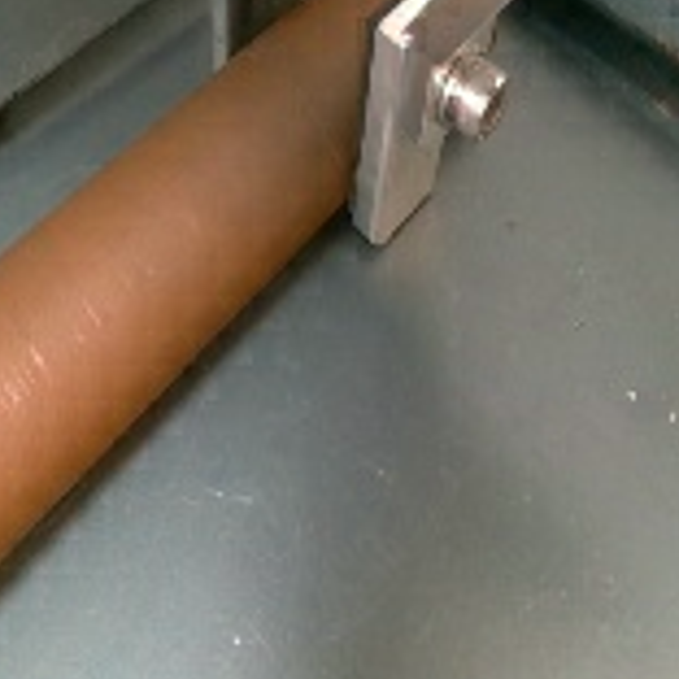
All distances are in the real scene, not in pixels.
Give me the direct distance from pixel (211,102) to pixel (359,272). About 1.5 inches.
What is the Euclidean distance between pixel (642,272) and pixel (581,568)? Close to 2.0 inches.
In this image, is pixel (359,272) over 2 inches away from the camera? yes
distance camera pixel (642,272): Roughly 5.6 inches from the viewpoint.
